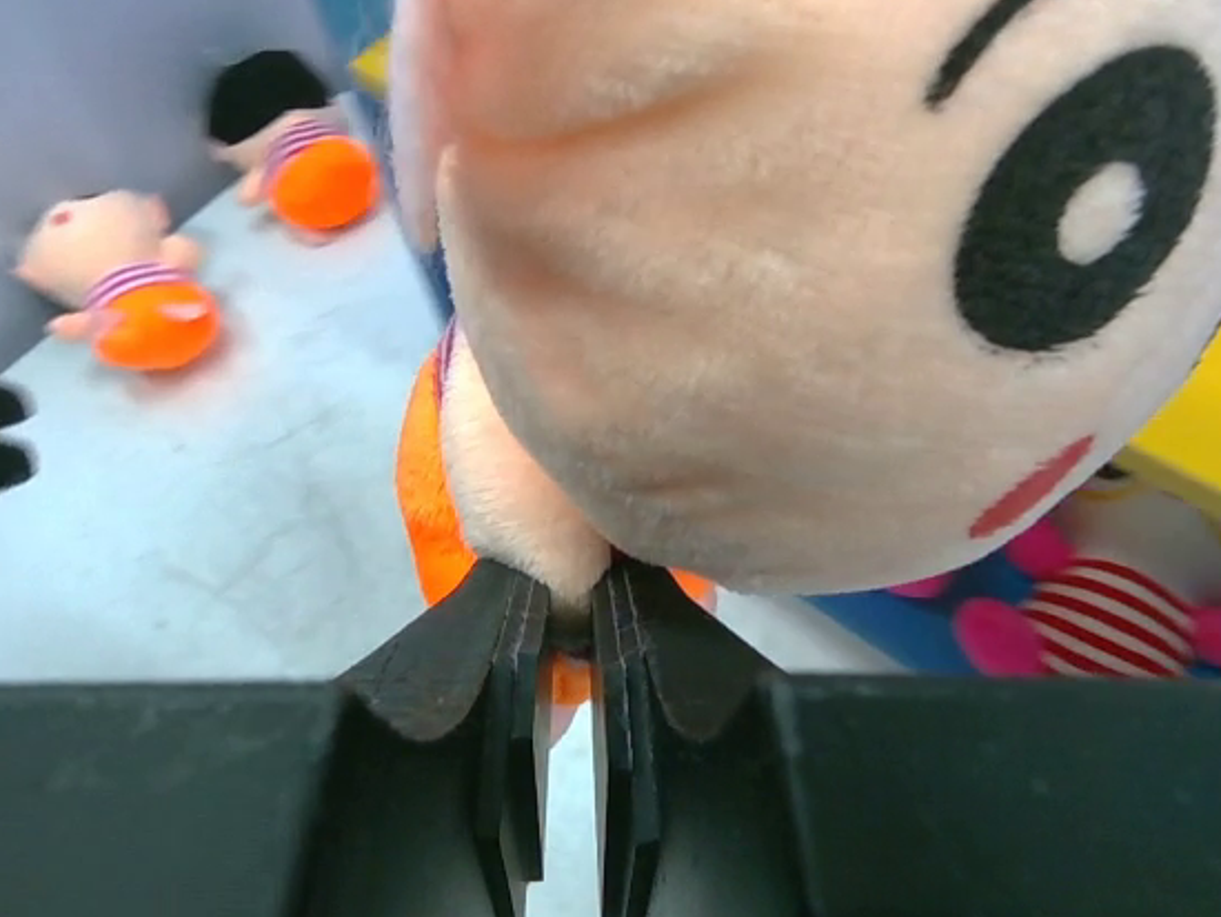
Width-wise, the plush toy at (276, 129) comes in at 0.098 m.
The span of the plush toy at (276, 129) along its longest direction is 0.172 m.
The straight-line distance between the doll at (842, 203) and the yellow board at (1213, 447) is 0.255 m.
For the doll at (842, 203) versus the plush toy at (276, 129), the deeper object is the plush toy.
